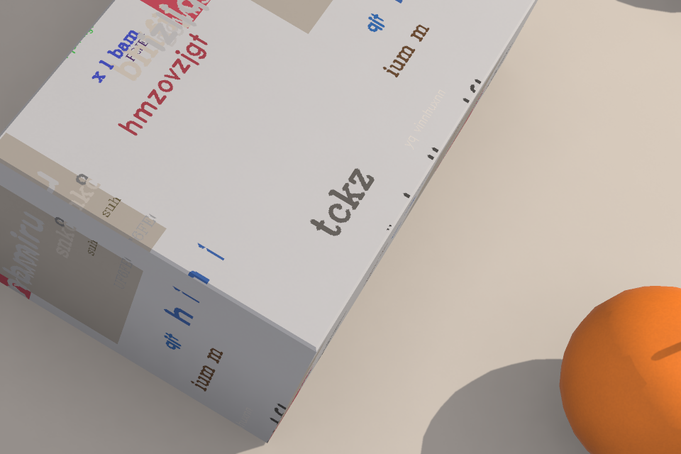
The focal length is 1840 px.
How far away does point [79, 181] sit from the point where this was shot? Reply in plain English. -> Along the camera's viewing axis, point [79, 181] is 0.521 m out.
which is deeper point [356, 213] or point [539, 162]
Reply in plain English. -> Seen from the camera, of point [356, 213] and point [539, 162] the further one is point [539, 162].
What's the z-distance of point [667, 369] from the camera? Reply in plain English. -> The z-distance from the camera to point [667, 369] is 0.548 m.
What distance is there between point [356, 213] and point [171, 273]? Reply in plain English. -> The vector from point [356, 213] to point [171, 273] has a length of 0.059 m.
